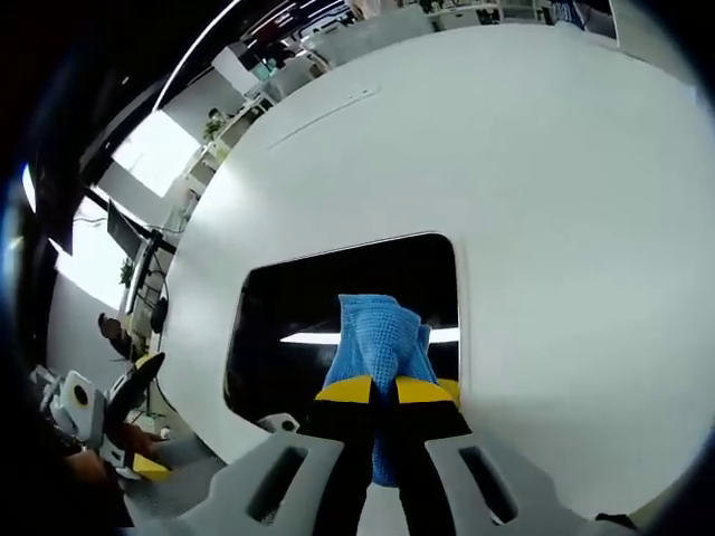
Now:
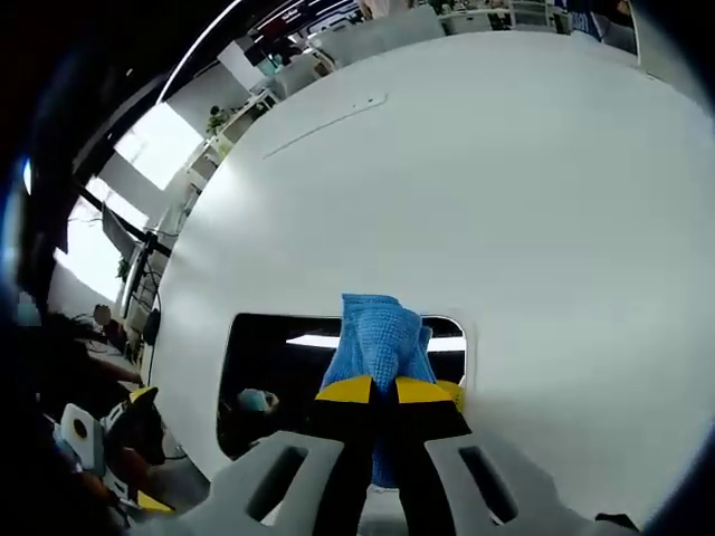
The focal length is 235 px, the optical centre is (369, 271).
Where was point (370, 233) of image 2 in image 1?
[368, 193]
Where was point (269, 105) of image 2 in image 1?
[265, 108]
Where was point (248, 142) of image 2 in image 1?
[249, 138]
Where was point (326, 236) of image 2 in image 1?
[329, 201]
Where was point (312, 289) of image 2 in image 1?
[317, 245]
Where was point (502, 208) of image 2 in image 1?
[482, 161]
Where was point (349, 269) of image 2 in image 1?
[350, 223]
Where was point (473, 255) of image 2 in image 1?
[459, 198]
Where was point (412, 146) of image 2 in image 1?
[403, 124]
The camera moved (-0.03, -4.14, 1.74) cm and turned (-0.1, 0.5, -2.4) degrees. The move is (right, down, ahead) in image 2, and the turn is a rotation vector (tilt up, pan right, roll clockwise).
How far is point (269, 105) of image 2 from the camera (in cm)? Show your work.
Match in image 1: (265, 108)
Lens distortion: too large to triangulate
Depth by eye ~ 262.7 cm
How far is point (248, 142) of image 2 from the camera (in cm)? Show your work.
Match in image 1: (249, 138)
Lens distortion: too large to triangulate
Depth by eye ~ 63.4 cm
